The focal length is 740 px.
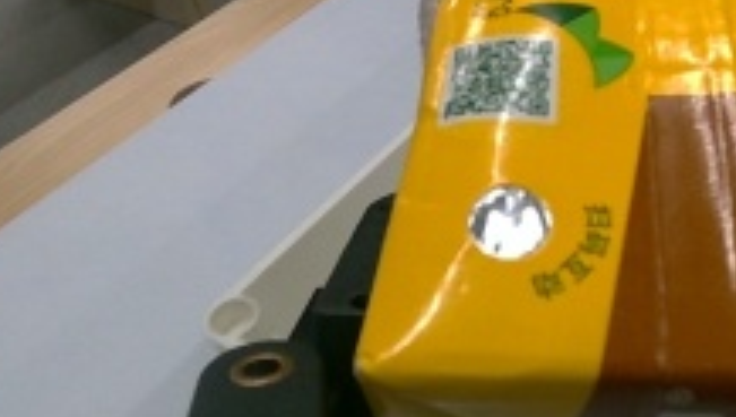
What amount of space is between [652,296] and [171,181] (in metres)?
0.414

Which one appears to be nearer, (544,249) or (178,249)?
(544,249)

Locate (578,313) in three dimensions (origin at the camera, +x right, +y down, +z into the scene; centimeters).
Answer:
(1.7, 0.9, 5.9)

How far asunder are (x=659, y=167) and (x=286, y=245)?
228 mm

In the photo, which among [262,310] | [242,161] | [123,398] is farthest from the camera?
[242,161]

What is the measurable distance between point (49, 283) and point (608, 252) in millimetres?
392

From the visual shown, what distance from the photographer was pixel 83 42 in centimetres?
180.4

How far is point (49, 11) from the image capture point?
75.95 inches

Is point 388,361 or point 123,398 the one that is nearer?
point 388,361

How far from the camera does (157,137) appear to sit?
1.585 feet

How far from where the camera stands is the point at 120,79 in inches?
22.39

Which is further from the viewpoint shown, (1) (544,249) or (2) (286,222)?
(2) (286,222)

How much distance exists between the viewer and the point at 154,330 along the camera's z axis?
37.3 cm

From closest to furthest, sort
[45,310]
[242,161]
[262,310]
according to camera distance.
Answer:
1. [262,310]
2. [45,310]
3. [242,161]

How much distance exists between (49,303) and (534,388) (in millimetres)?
381

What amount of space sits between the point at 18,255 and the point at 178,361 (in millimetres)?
128

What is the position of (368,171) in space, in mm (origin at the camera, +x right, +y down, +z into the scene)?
(1, -15, 307)

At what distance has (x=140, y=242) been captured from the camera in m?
0.418

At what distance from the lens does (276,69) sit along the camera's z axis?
0.515 meters

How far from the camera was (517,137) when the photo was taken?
0.070 metres

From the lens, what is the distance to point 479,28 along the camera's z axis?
0.079 meters

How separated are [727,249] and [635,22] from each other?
2.9cm

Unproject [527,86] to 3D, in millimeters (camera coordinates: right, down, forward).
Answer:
(16, -13, 74)
